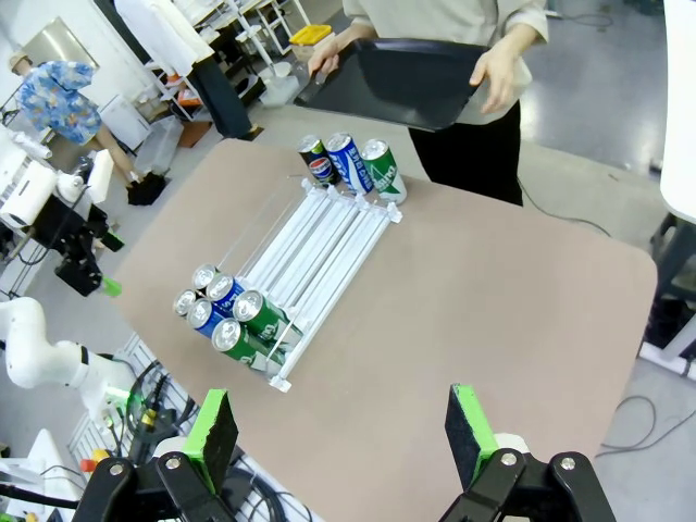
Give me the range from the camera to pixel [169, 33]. Roughly 189.2 centimeters.
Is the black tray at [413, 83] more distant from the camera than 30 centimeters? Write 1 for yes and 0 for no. 1
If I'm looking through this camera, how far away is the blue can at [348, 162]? It's about 71.6 centimeters away.
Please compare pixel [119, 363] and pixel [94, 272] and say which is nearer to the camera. Should be pixel [94, 272].
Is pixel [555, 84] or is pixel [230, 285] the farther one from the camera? My answer is pixel [555, 84].
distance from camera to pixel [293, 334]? Its depth is about 64.7 centimeters.
